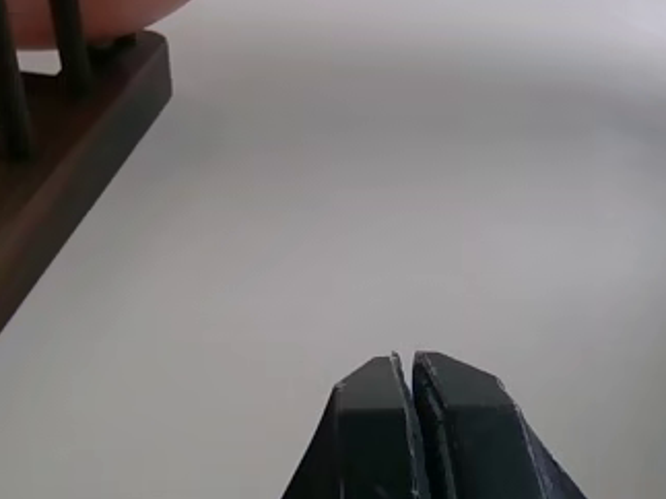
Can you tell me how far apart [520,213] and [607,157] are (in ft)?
0.169

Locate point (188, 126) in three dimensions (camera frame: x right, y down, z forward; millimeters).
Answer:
(-46, -39, 263)

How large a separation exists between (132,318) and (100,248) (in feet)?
0.098

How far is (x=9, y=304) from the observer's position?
7.12 inches

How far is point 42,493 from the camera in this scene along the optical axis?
14.3 centimetres

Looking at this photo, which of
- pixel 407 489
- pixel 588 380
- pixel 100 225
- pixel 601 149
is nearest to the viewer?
pixel 407 489

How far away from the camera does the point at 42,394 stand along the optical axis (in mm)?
164

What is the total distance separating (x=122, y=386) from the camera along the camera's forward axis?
0.166m

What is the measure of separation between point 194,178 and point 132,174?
0.018 metres

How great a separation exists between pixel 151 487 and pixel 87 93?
5.23 inches

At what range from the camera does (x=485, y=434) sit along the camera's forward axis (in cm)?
7.3

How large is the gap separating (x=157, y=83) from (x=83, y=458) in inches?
5.84

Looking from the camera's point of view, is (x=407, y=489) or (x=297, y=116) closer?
(x=407, y=489)

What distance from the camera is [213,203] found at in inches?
8.93

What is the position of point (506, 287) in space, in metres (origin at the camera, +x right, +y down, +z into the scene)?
(0.043, 0.010, 0.201)

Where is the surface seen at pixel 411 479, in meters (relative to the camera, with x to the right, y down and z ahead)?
(0.007, 0.020, 0.069)

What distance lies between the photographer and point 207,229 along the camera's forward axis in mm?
216

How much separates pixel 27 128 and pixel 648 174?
0.596 ft

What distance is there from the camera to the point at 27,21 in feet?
0.796

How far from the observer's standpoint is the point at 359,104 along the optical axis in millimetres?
282

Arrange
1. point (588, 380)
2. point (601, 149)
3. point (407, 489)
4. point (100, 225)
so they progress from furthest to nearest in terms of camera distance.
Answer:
point (601, 149)
point (100, 225)
point (588, 380)
point (407, 489)

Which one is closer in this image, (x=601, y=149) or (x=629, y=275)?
(x=629, y=275)
